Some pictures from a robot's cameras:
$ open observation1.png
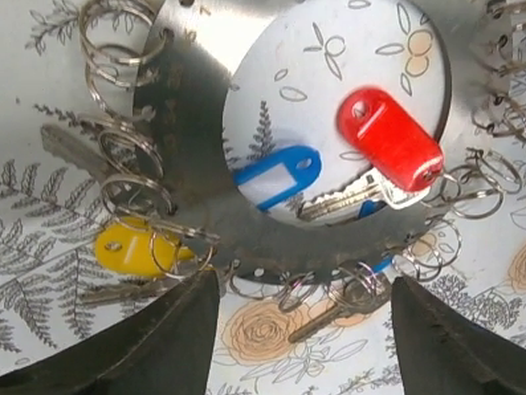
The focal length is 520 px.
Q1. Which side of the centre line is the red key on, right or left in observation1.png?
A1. right

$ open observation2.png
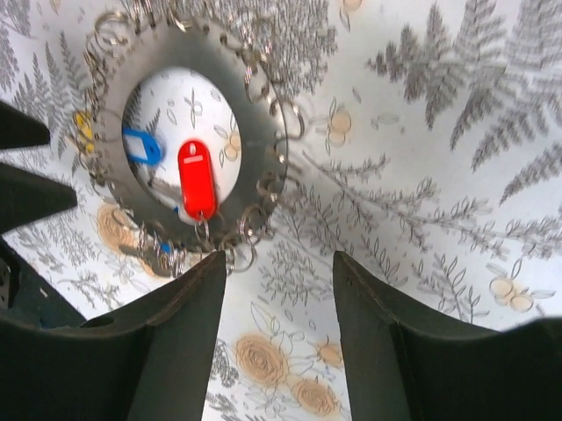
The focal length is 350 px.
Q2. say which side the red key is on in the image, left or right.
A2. left

